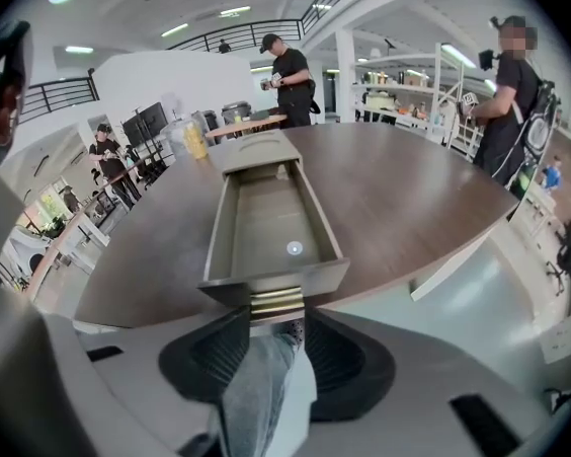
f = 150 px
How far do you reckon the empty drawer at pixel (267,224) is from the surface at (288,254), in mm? around 54 mm
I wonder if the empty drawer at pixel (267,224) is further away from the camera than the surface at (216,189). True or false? false
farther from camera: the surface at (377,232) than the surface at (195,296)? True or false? true
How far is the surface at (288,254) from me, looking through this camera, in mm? around 166 mm
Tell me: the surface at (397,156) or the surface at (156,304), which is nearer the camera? the surface at (156,304)
